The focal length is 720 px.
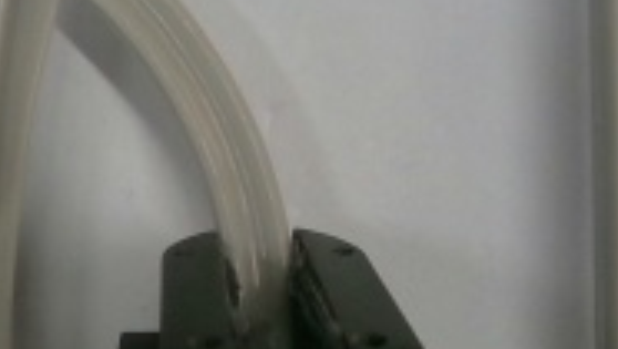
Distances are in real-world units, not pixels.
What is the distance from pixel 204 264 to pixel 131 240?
17 mm

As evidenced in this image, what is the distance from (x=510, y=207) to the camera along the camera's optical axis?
0.413 ft

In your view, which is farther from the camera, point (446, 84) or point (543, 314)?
point (446, 84)

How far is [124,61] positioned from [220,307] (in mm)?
43

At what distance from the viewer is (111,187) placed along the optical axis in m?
0.102

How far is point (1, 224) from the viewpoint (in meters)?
0.093

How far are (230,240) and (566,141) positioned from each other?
0.058 m

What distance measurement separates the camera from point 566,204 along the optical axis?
11.3 cm

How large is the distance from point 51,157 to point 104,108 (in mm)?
11

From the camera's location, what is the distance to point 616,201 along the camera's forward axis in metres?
0.105

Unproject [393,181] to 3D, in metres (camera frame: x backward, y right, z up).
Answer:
(-0.123, 0.013, -0.001)

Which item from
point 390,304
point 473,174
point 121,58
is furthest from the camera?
point 473,174

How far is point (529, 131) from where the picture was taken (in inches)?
5.03

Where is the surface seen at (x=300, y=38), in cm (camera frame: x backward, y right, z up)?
(-12.5, -0.2, 2.2)

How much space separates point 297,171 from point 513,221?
41 mm

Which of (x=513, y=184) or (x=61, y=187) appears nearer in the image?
(x=61, y=187)

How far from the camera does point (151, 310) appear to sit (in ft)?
0.323

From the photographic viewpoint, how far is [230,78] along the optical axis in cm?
10.0

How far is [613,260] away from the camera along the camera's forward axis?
0.104 meters

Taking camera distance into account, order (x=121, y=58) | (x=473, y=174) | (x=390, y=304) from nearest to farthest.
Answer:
(x=390, y=304), (x=121, y=58), (x=473, y=174)

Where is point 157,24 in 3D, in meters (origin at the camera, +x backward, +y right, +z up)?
(-0.099, -0.021, 0.020)

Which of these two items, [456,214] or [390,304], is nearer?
[390,304]
